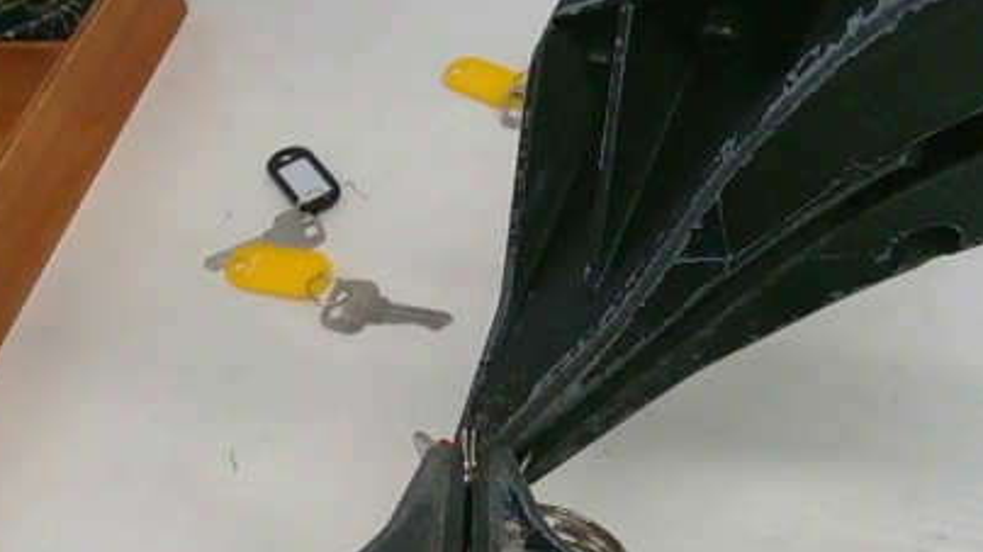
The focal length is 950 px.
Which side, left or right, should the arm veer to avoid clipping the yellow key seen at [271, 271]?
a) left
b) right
b)
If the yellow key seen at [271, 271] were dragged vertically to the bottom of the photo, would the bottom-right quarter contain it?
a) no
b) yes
a)
